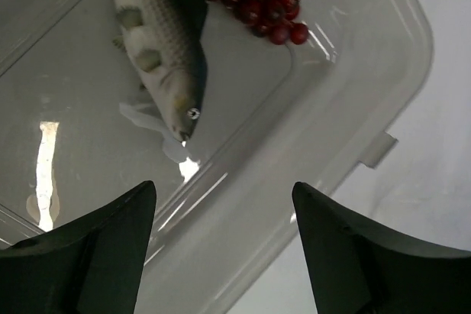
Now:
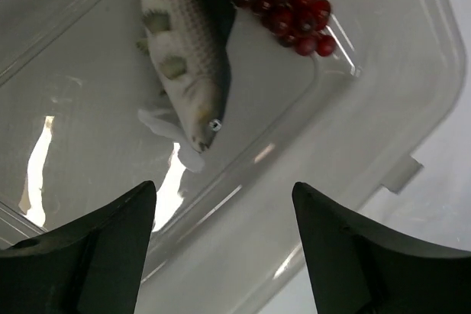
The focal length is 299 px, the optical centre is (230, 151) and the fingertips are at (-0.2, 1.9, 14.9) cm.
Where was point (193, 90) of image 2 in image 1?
[169, 81]
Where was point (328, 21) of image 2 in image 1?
[299, 10]
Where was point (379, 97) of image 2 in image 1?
[354, 79]
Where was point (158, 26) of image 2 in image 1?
[130, 21]
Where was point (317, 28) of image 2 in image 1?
[289, 17]
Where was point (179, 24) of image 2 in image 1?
[150, 18]
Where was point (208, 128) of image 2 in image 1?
[187, 117]
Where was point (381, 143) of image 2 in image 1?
[358, 122]
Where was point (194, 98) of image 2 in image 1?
[170, 89]
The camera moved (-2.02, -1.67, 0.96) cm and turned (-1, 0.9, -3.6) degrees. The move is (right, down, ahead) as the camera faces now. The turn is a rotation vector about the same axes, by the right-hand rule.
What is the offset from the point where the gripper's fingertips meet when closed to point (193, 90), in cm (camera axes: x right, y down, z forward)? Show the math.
In image 1: (169, 81)
Lens distortion: small
Without the rotation = (169, 81) rotated by (1, -0.9, 3.6) degrees = (169, 71)
Disparity in x = 169 - 193 = -24 px
Pixels from centre = 169 - 230 = -61 px
Depth = (focal length * move right - pixels from centre * move ahead) / disparity = (299 * (-2.02) - (-61) * 0.96) / (-24) = (-603.98 - (-58.56)) / (-24) = -545.42 / (-24) = 22.7 cm
Right of the camera = (x - centre x) * depth / focal length = (193 - 230) * 22.7 / 299 = -2.8 cm
Down from the camera = (y - centre y) * depth / focal length = (90 - 151) * 22.7 / 299 = -4.6 cm
Offset = (right, down, depth) - fingertips = (-2.8, -4.6, 22.7) - (-0.2, 1.9, 14.9) = (-2.6, -6.5, 7.8) cm
Between the fingers? no
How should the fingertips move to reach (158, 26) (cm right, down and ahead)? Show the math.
In image 1: (130, 21)
Lens distortion: small
Without the rotation = (130, 21) rotated by (1, -0.9, 3.6) degrees = (133, 8)
Disparity in x = 133 - 158 = -25 px
Pixels from centre = 133 - 230 = -97 px
Depth = (focal length * move right - pixels from centre * move ahead) / disparity = (299 * (-2.02) - (-97) * 0.96) / (-25) = (-603.98 - (-93.12)) / (-25) = -510.86 / (-25) = 20.4 cm
Right of the camera = (x - centre x) * depth / focal length = (158 - 230) * 20.4 / 299 = -4.9 cm
Down from the camera = (y - centre y) * depth / focal length = (26 - 151) * 20.4 / 299 = -8.5 cm
Offset = (right, down, depth) - fingertips = (-4.9, -8.5, 20.4) - (-0.2, 1.9, 14.9) = (-4.7, -10.4, 5.5) cm
Between the fingers? no
